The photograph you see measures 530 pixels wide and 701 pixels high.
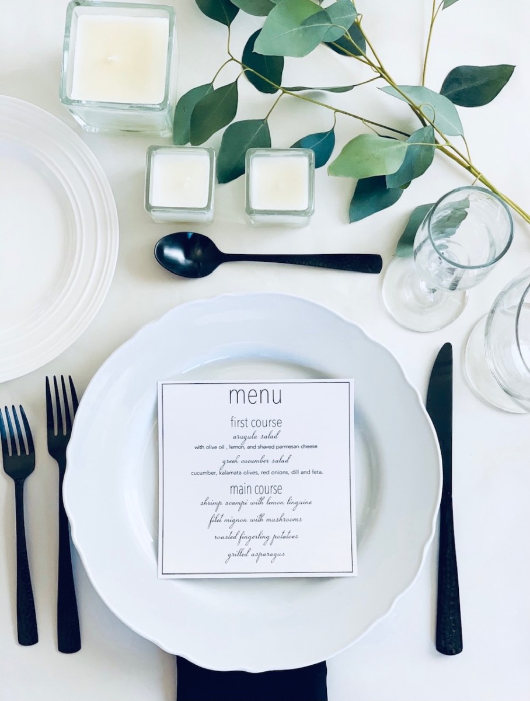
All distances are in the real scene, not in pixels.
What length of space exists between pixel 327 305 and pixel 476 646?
0.40 meters

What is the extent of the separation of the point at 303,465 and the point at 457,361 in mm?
208

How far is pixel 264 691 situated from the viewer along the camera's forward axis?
562mm

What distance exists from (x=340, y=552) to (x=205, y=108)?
483mm

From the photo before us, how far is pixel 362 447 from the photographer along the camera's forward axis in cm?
59

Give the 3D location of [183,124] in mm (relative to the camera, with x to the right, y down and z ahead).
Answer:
(-88, -245, 605)

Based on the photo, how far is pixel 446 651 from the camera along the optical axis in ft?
1.90

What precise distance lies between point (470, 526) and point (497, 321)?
0.74 ft

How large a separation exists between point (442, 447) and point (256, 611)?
259 mm

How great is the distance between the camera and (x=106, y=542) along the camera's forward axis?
557 millimetres

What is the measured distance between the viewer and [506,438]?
622 mm

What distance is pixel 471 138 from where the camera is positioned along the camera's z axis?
646mm

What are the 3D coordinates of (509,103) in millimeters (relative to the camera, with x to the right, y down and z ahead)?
(285, -288, 648)

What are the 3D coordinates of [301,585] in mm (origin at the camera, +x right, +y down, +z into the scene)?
(38, 243, 578)

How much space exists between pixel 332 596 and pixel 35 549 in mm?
316

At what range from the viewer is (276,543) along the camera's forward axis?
0.58 m

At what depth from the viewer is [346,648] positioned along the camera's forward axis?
0.55 meters

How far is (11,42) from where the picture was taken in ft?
2.08
